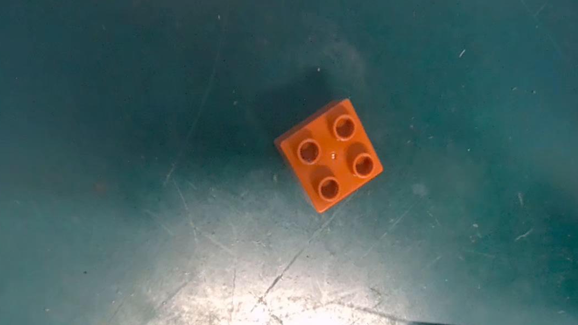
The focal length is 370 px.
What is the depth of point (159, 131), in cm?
15.0
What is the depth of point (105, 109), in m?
0.146
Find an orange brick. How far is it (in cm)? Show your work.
Location: (328, 152)
Edge pixels: (309, 117), (354, 190)
Size in pixels = sqrt((354 - 309)^2 + (190 - 117)^2) = 86 px
Physical size: about 3.2 cm
Distance = focal length * physical size / size in pixels = 370 * 3.2 / 86 = 13.8 cm
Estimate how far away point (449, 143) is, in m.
0.170
